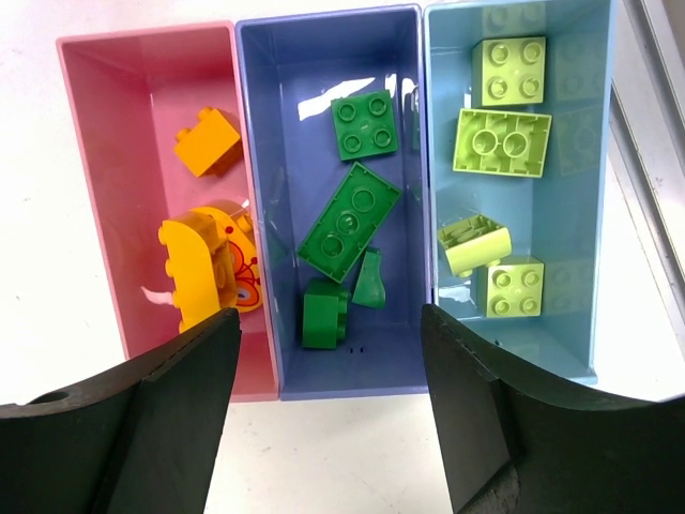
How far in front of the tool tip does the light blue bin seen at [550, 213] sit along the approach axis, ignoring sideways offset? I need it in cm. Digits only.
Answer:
8.2
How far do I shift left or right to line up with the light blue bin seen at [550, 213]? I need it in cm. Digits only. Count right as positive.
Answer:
11.6
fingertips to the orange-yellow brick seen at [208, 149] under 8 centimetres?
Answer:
Nope
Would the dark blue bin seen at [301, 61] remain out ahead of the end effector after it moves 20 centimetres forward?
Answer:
Nope
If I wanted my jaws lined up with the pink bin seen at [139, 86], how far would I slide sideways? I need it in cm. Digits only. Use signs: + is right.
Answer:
-10.4
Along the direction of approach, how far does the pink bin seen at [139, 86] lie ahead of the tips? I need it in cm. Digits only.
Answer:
13.6
